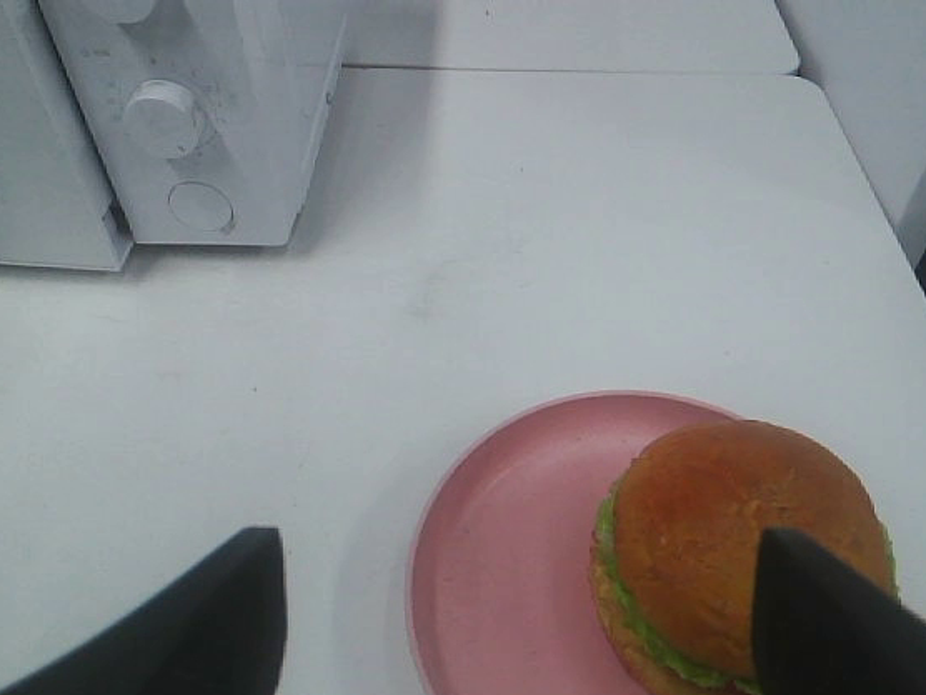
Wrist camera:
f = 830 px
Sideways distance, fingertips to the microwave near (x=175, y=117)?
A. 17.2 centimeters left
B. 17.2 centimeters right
A
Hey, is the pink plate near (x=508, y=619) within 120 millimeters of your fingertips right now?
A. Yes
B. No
B
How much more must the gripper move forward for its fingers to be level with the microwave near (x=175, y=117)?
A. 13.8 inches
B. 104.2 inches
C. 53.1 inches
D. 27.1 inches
A
